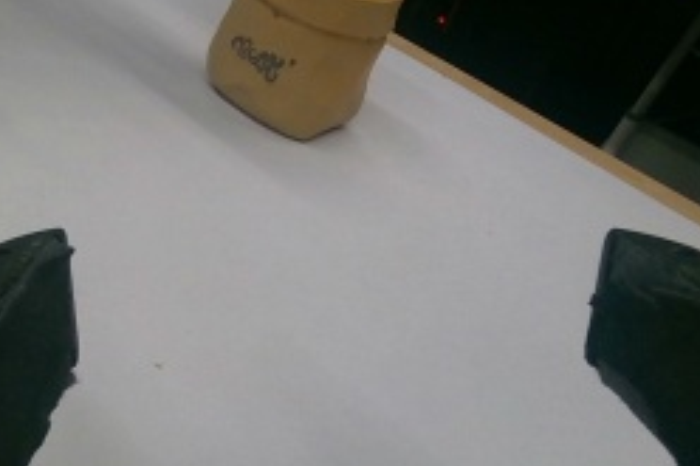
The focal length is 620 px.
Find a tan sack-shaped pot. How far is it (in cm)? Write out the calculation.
Location: (300, 35)
Opposite edges: (230, 8), (369, 70)
Span in the image = sqrt((369 - 230)^2 + (70 - 8)^2) = 152 px
True span: about 7.5 cm
Distance = focal length * true span / span in the image = 620 * 7.5 / 152 = 30.6 cm
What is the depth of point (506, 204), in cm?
32.4
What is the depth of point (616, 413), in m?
0.218
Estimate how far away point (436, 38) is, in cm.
183.6
